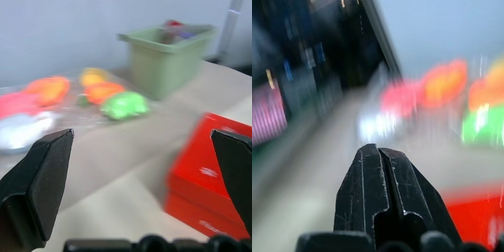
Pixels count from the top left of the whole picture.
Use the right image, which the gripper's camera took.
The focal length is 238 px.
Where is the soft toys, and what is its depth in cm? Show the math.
Pixel: (443, 85)
Edges: (419, 95), (467, 72)
Apparent span = √((467 − 419)² + (95 − 72)²) = 53 px
Real span ≈ 10.1 cm
Distance from the camera = focal length × real span / apparent span = 238 × 10.1 / 53 = 45.4 cm
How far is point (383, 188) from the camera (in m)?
0.07
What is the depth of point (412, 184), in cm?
6.9
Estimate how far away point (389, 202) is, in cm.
6.3
